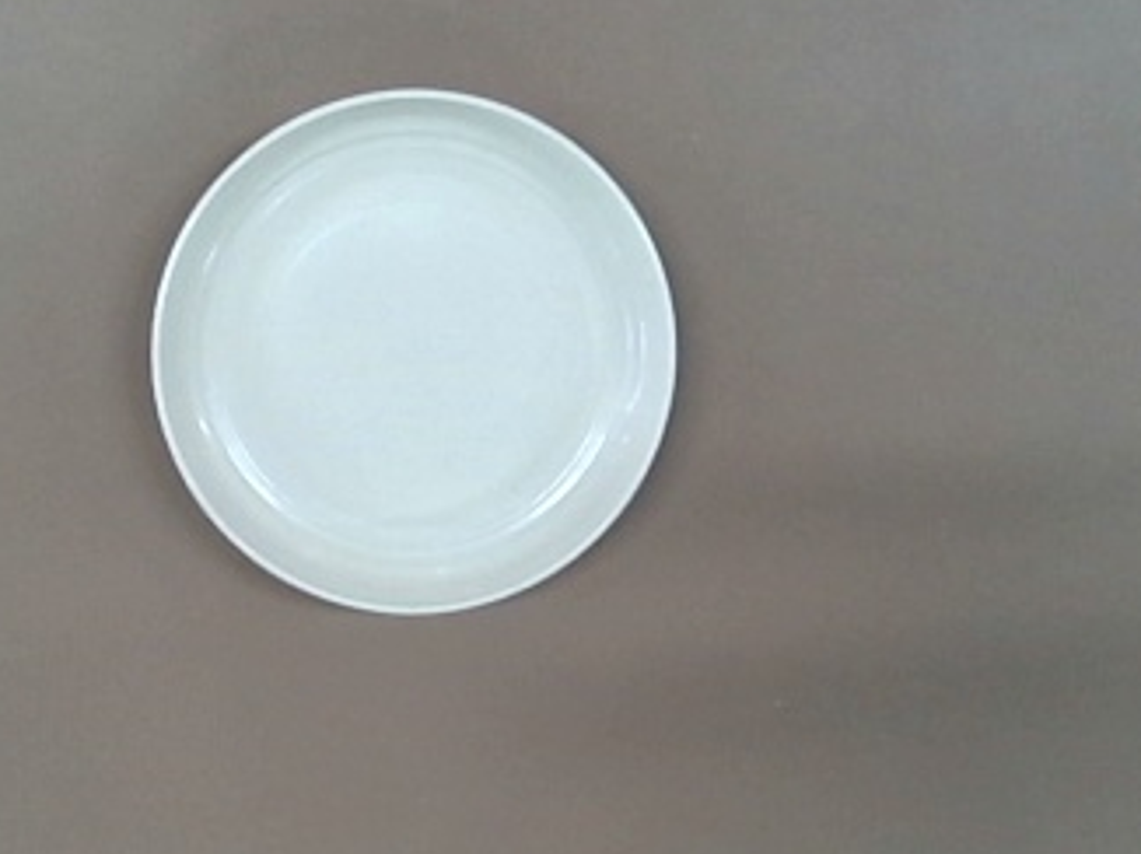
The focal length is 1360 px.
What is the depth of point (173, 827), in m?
0.583
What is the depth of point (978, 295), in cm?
53.7
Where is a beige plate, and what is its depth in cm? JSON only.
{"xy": [418, 355], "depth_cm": 53.2}
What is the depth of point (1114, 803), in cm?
59.2
